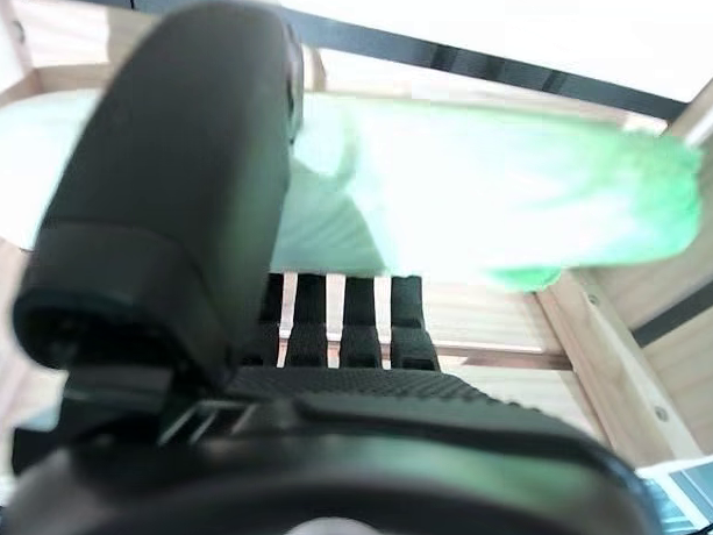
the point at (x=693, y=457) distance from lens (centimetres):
19
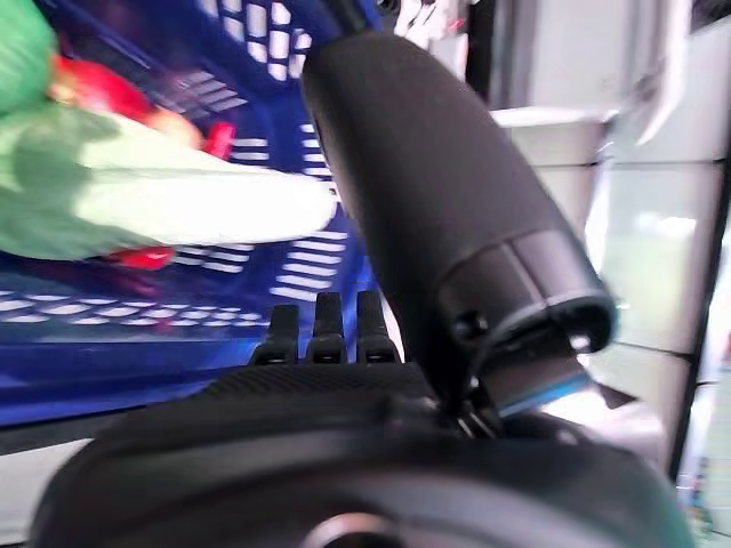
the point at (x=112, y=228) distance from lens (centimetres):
28
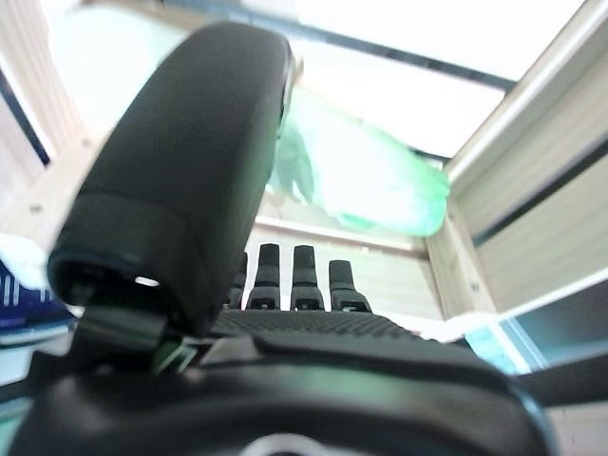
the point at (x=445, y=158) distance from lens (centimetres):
27
